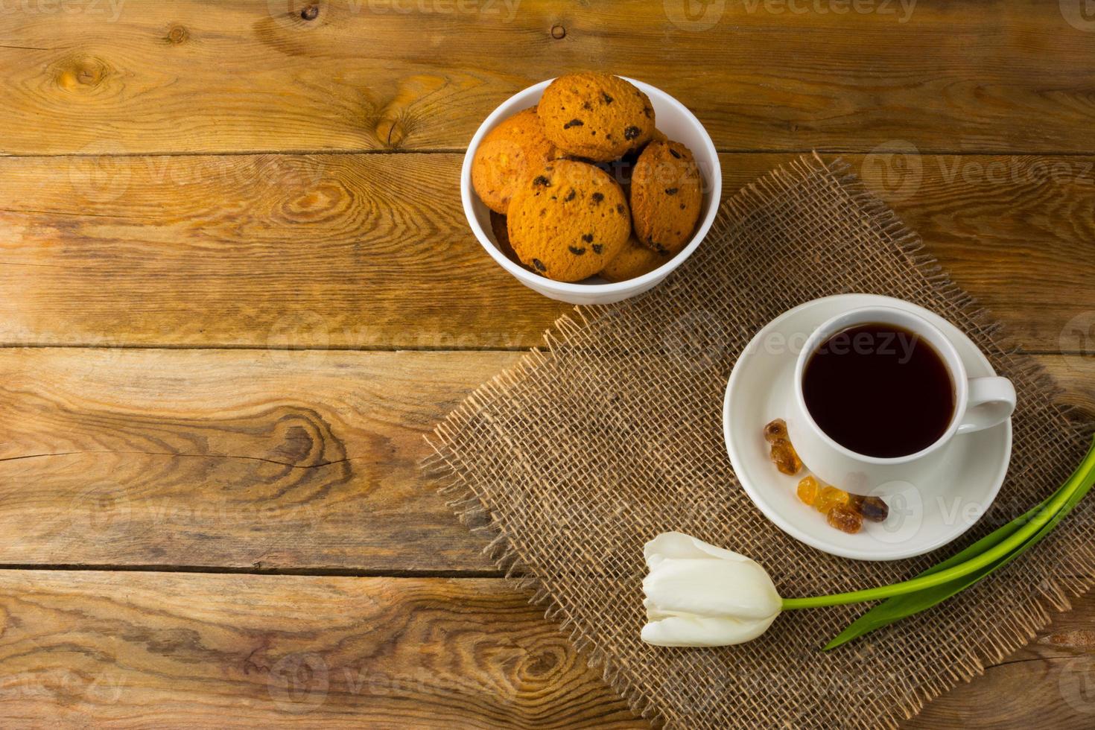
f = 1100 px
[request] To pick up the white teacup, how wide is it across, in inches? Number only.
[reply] 3.4
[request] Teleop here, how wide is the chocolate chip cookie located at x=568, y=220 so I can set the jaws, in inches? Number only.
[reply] 2.3
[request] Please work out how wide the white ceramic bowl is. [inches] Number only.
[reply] 5.2
